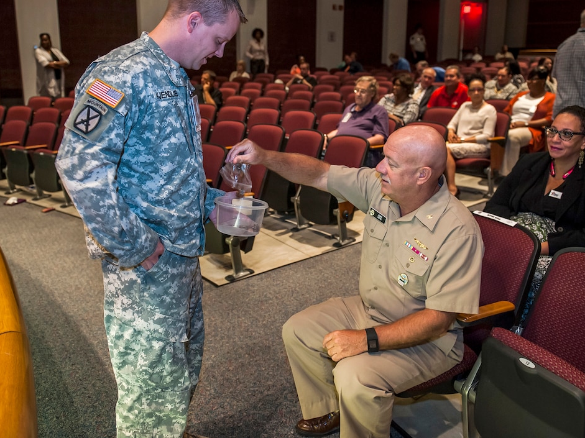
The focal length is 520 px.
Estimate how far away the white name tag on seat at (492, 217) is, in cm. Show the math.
Endpoints: (473, 211), (516, 225)
Actual size ≈ 16.6 cm
Apparent size = √((516 - 473)² + (225 - 211)²) = 45 px
Depth = focal length × actual size / apparent size = 520 × 16.6 / 45 = 191.8 cm
